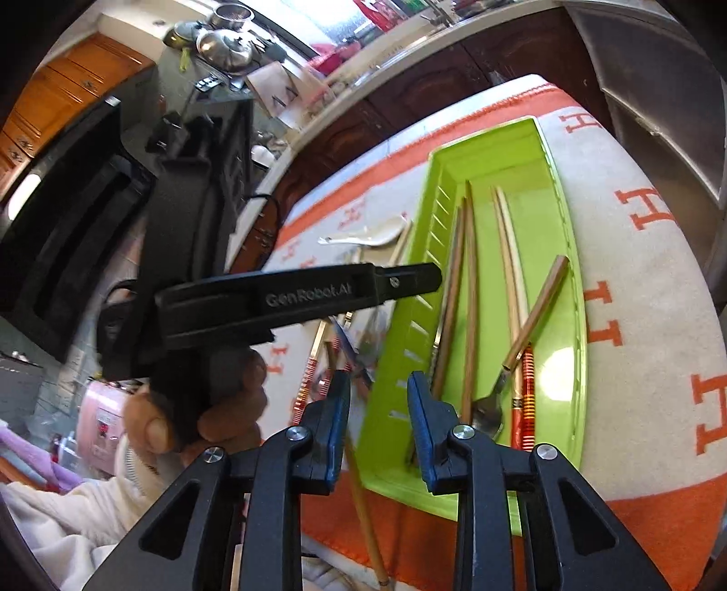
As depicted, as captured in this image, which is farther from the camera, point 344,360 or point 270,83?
point 270,83

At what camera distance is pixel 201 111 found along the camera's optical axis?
79 millimetres

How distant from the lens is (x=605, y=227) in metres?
0.14

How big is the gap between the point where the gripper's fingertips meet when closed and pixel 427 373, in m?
0.07

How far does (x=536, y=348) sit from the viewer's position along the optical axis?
0.493ft

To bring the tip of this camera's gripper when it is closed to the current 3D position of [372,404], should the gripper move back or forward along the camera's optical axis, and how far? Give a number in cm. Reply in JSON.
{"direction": "forward", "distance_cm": 2.9}

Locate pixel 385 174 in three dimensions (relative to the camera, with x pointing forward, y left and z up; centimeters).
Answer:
(41.0, -1.5, 22.2)

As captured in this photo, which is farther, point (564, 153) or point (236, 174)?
point (564, 153)

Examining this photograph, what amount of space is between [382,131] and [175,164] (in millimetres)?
922

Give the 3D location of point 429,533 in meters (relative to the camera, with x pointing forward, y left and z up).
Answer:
(0.133, -0.034, -0.139)

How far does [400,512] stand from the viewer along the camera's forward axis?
0.504 feet

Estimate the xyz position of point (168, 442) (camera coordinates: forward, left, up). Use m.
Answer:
(0.087, 0.090, -0.057)

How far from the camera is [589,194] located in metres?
0.16

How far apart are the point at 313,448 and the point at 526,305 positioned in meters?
0.15

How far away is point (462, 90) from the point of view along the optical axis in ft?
2.05

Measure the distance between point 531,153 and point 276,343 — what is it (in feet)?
1.29

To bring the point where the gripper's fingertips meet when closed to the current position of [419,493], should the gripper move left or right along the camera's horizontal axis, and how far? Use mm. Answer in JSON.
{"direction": "right", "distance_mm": 21}

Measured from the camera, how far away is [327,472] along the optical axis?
6.9cm

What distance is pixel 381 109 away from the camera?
735 mm

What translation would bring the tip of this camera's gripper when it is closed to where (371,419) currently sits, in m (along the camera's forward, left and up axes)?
(0.026, 0.004, -0.026)

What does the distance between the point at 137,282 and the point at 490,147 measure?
0.957 feet

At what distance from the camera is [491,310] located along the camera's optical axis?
185mm

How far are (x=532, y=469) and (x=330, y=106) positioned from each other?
3.866 ft

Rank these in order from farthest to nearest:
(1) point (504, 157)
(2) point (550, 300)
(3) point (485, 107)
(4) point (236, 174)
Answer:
(3) point (485, 107), (1) point (504, 157), (2) point (550, 300), (4) point (236, 174)

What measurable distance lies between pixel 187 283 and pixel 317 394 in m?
0.21

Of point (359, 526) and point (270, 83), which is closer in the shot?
point (359, 526)

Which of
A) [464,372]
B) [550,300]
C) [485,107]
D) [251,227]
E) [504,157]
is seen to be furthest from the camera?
[251,227]
